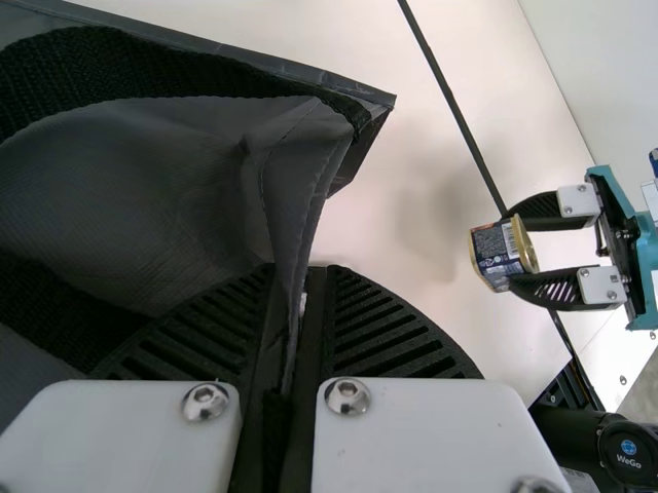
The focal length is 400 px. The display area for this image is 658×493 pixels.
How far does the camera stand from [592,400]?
1.829 ft

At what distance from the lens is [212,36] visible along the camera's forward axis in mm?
405

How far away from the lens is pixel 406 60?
0.537m

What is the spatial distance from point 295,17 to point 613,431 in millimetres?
557

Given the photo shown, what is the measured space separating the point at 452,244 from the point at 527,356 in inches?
7.03

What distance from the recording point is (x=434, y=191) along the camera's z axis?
501mm

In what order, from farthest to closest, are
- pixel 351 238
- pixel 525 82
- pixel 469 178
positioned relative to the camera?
1. pixel 525 82
2. pixel 469 178
3. pixel 351 238

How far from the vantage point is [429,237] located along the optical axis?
1.571 feet

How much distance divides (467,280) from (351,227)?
0.171 meters

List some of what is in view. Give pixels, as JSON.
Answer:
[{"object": "gray fabric bag", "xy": [295, 195]}]

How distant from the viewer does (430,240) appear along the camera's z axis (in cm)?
47.8

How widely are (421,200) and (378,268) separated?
4.37 inches

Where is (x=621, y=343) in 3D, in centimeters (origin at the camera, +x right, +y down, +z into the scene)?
(46.3, 16.4, 62.8)

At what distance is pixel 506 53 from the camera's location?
0.661 metres

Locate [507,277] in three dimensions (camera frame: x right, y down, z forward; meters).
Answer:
(0.157, 0.033, 0.352)

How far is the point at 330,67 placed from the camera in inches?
18.55

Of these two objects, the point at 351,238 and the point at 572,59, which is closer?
the point at 351,238

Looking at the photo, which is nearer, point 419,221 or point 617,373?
point 419,221
